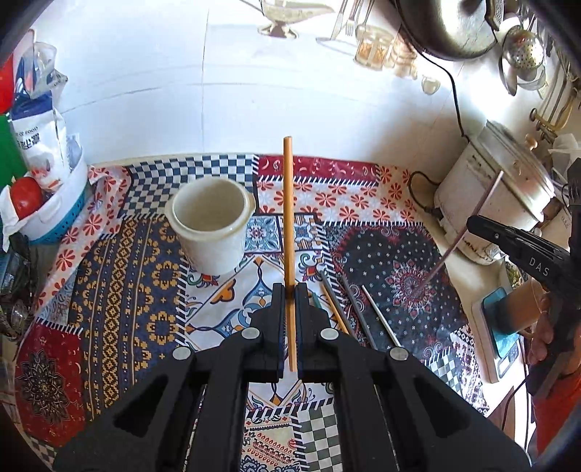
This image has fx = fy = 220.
closest to lens, pixel column 424, row 195 or pixel column 191, row 109: Pixel column 191, row 109.
closest to lens, pixel column 419, row 202 or pixel column 251, row 402: Pixel column 251, row 402.
closest to lens, pixel column 343, row 199 or pixel column 238, row 200: Pixel column 238, row 200.
